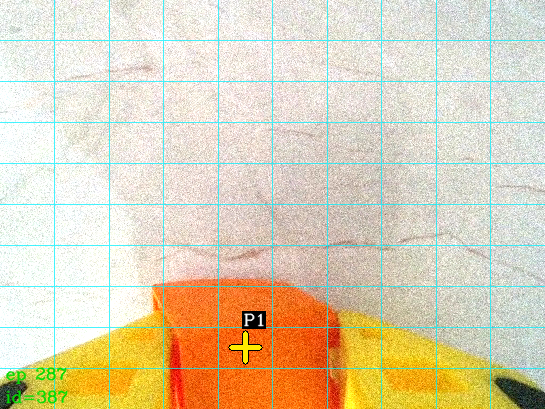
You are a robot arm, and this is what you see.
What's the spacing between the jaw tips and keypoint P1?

around 1.5 centimeters

